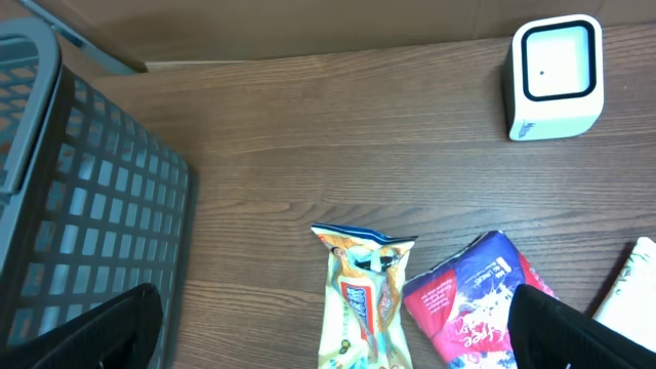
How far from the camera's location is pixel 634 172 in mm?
389

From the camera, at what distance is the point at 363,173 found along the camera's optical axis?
1.566 ft

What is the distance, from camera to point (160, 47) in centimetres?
64.9

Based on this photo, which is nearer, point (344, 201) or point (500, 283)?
point (500, 283)

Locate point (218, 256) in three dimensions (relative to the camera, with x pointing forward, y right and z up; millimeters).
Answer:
(499, -166, -108)

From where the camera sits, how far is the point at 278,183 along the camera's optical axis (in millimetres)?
508

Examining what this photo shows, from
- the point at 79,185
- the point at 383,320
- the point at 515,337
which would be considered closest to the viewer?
the point at 515,337

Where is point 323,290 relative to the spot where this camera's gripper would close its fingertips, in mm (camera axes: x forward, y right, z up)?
(350, -7, -107)

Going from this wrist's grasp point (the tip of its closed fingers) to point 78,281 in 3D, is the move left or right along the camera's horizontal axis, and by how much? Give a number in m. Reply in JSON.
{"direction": "left", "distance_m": 0.239}

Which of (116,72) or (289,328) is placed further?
(116,72)

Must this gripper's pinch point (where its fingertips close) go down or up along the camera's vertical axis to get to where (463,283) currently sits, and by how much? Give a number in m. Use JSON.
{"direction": "down", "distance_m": 0.070}

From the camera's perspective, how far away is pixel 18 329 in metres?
0.266

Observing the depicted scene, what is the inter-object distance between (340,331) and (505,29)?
0.471 metres

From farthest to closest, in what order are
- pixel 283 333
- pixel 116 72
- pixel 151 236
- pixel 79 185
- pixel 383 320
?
1. pixel 116 72
2. pixel 283 333
3. pixel 151 236
4. pixel 383 320
5. pixel 79 185

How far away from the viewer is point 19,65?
34.7cm

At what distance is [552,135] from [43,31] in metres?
0.557

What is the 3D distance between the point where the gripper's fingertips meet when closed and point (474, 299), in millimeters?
301

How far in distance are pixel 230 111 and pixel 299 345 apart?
15.27 inches

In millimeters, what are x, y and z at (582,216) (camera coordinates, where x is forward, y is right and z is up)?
(391, 301, -38)

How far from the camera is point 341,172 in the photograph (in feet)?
1.596

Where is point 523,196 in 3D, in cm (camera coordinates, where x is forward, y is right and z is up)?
(41.4, 24.3, -1.4)

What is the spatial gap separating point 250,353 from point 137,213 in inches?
9.23

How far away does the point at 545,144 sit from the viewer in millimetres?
424

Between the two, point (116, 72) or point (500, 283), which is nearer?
point (500, 283)

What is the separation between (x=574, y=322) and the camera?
0.222ft

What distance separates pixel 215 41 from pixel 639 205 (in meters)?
0.666

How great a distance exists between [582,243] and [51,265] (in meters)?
0.548
